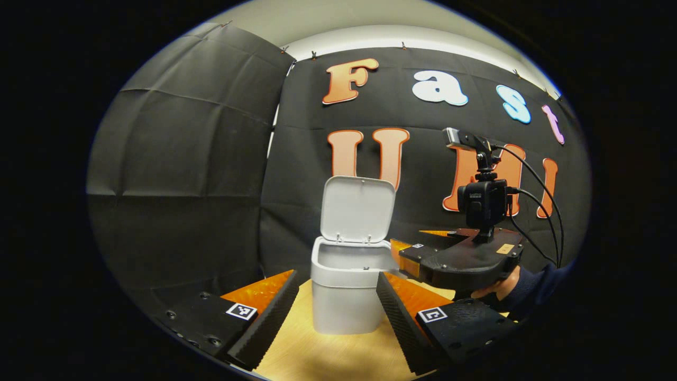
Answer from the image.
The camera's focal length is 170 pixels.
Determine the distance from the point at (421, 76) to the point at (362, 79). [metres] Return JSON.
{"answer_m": 0.311}
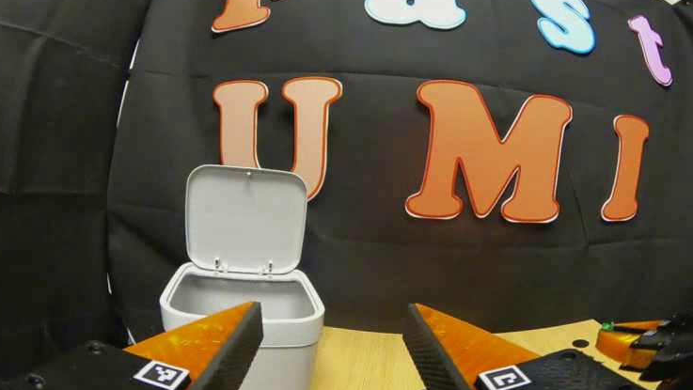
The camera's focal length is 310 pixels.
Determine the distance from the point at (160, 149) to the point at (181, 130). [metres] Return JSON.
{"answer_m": 0.086}
